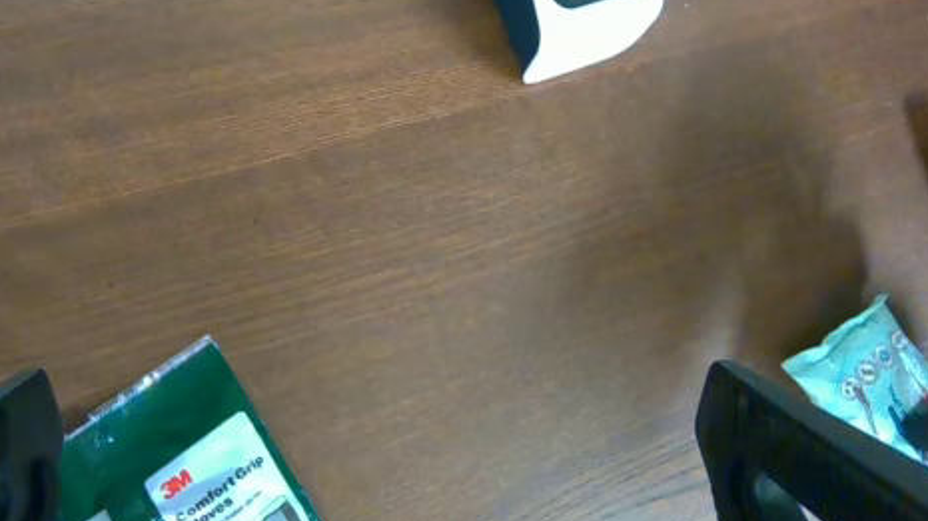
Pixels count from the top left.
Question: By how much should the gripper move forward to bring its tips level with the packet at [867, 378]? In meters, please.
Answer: 0.236 m.

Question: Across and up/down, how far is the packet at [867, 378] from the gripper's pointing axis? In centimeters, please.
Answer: Right: 30.6 cm / down: 22.3 cm.

